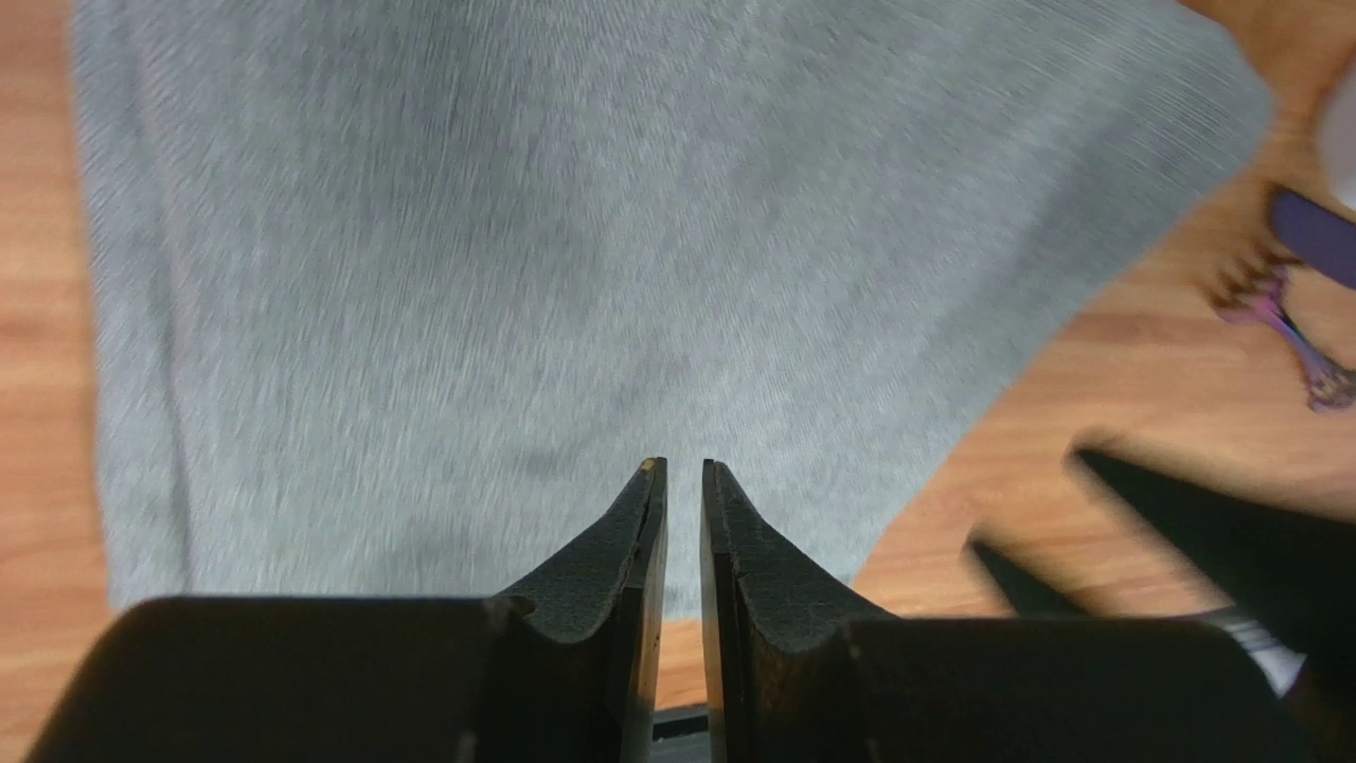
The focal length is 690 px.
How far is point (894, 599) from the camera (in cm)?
36.8
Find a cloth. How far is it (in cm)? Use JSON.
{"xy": [520, 245], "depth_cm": 17.1}
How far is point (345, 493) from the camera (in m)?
0.21
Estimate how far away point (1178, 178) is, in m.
0.22
